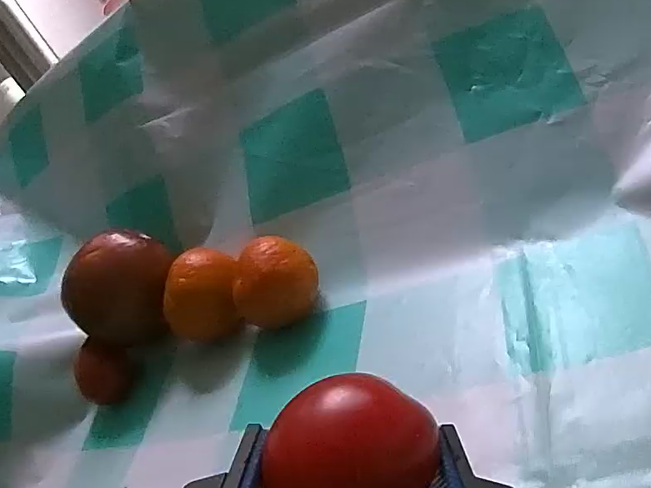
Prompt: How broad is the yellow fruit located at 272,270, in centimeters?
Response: 3.6 cm

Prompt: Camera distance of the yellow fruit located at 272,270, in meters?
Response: 0.211 m

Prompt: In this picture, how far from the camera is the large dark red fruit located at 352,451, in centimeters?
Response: 9.7 cm

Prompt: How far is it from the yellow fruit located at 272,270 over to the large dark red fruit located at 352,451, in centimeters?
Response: 12.6 cm

